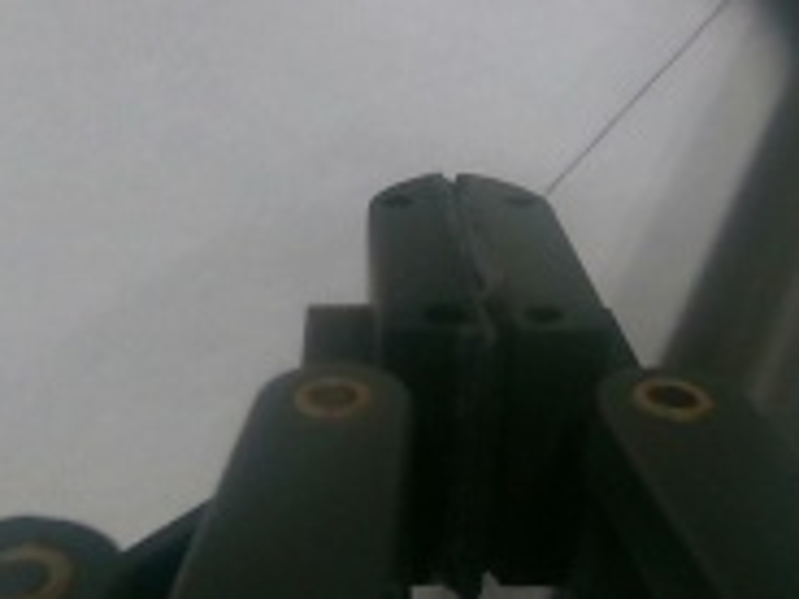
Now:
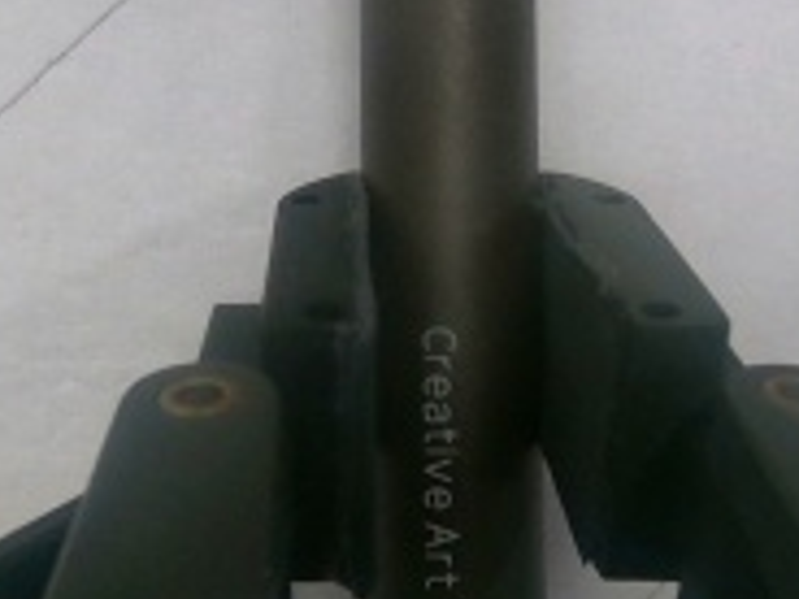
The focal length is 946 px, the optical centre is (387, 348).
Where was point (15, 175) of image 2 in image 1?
hidden
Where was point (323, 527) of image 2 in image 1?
on the gripper
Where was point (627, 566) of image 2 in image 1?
on the gripper
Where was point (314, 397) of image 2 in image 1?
on the gripper
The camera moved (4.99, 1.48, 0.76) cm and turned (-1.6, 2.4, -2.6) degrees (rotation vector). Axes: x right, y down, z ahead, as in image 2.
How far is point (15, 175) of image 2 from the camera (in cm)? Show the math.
Match in image 1: hidden, so can't triangulate
Depth by eye ≈ 10.7 cm
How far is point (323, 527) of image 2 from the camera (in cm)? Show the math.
Match in image 1: it moves with the camera, so can't triangulate
Depth by eye ≈ 8.4 cm
